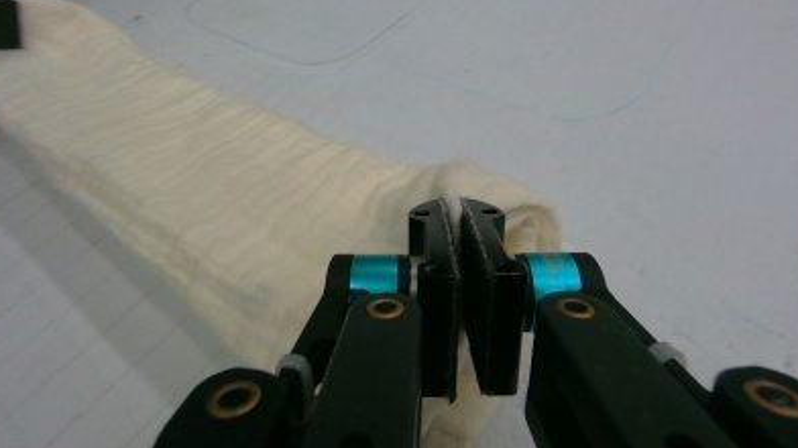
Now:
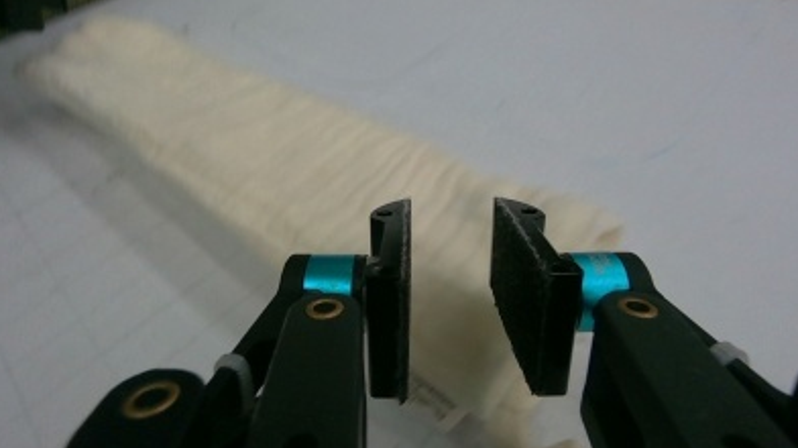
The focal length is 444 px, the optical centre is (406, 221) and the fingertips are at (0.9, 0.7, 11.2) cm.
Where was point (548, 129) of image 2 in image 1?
[514, 92]
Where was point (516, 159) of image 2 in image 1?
[483, 126]
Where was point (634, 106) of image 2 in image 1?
[598, 63]
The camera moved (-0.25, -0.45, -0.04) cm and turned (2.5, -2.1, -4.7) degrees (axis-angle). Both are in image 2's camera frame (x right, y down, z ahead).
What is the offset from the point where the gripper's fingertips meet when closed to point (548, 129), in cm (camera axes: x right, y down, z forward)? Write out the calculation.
In image 1: (514, 92)
Lens distortion: small
Without the rotation = (514, 92) rotated by (-2.5, 2.1, 4.7) degrees = (540, 121)
Shift in x = 540 − 548 = -8 px, too small to triangulate
Depth by eye ≈ 20.1 cm
Right of the camera = (x − centre x) × depth / focal length = (548 − 406) × 20.1 / 444 = 6.4 cm
Down from the camera = (y − centre y) × depth / focal length = (129 − 221) × 20.1 / 444 = -4.2 cm
Offset = (right, down, depth) − fingertips = (6.4, -4.2, 20.1) − (0.9, 0.7, 11.2) = (5.5, -4.9, 8.9) cm
Would closing now pinch that exact spot? no
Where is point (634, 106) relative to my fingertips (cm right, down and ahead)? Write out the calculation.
In image 1: (598, 63)
Lens distortion: small
Without the rotation = (598, 63) rotated by (-2.5, 2.1, 4.7) degrees = (626, 99)
Shift in x = 626 − 634 = -8 px, too small to triangulate
Depth by eye ≈ 20.7 cm
Right of the camera = (x − centre x) × depth / focal length = (634 − 406) × 20.7 / 444 = 10.6 cm
Down from the camera = (y − centre y) × depth / focal length = (106 − 221) × 20.7 / 444 = -5.4 cm
Offset = (right, down, depth) − fingertips = (10.6, -5.4, 20.7) − (0.9, 0.7, 11.2) = (9.7, -6.1, 9.5) cm
Would closing now pinch that exact spot? no
